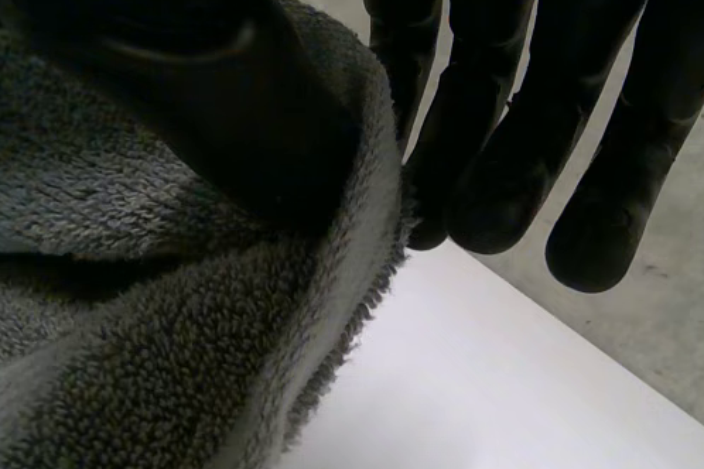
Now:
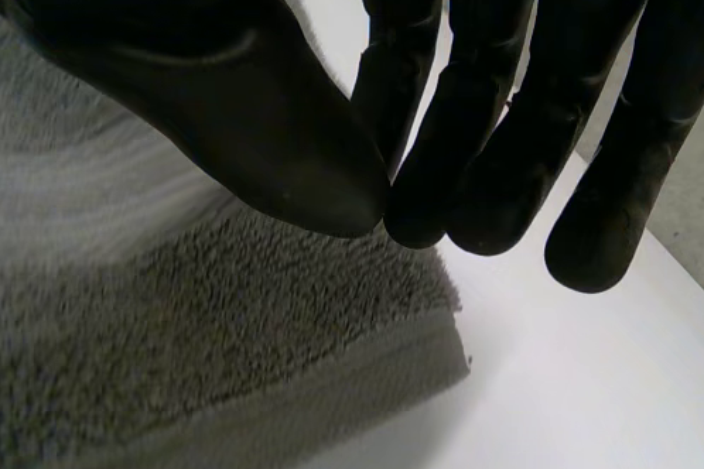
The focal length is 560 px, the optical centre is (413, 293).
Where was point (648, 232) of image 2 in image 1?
[563, 325]
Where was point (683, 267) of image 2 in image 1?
[601, 351]
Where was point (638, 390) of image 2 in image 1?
out of view
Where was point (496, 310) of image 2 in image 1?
out of view
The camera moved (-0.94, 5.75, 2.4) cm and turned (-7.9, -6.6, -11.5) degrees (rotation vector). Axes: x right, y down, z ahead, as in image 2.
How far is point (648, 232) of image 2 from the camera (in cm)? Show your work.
Same point in image 1: (563, 325)
Lens distortion: small
Corrected for the turn = (563, 325) rotated by (7.9, 6.6, 11.5) degrees = (632, 285)
Parallax in y = 285 - 232 = 53 px
Pixels from centre = 285 - 293 = -8 px
Depth = (focal length · move down - pixels from centre · move ahead) / parallax = (560 · 5.75 - (-8) · 2.4) / 53 = (3220 - (-19.2)) / 53 = 3239.2 / 53 = 61.1 cm
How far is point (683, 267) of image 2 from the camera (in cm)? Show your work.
Same point in image 1: (601, 351)
Lens distortion: small
Corrected for the turn = (601, 351) rotated by (7.9, 6.6, 11.5) degrees = (665, 319)
Parallax in y = 319 - 267 = 52 px
Pixels from centre = 319 - 293 = 26 px
Depth = (focal length · move down - pixels from centre · move ahead) / parallax = (560 · 5.75 - 26 · 2.4) / 52 = (3220 - 62.4) / 52 = 3157.6 / 52 = 60.7 cm
